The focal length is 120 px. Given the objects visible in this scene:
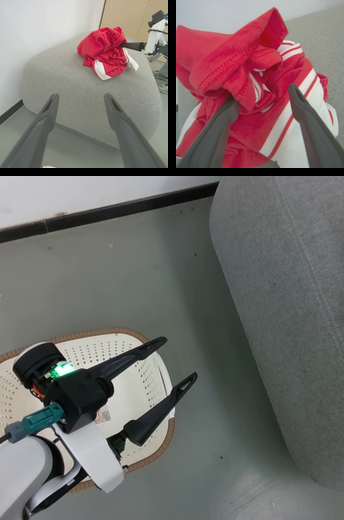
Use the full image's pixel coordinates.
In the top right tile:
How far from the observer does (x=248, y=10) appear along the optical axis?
0.438 meters

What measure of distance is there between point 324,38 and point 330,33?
0.099ft

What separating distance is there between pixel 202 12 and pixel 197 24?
45 millimetres

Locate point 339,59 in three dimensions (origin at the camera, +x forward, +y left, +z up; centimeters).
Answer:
(23.5, -16.4, 5.0)

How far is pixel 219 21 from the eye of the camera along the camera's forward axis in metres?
0.425

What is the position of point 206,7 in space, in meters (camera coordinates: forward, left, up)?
(0.376, 0.178, 0.259)

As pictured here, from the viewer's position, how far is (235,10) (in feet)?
1.383

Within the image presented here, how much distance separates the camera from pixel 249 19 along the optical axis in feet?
1.507

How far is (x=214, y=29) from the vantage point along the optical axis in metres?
0.437

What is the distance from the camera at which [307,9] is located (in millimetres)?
519

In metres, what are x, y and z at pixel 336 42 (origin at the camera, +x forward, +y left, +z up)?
(0.273, -0.185, 0.100)

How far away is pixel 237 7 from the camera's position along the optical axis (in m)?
0.418

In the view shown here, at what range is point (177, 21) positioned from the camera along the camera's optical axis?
14.57 inches

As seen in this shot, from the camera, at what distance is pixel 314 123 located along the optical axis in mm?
68
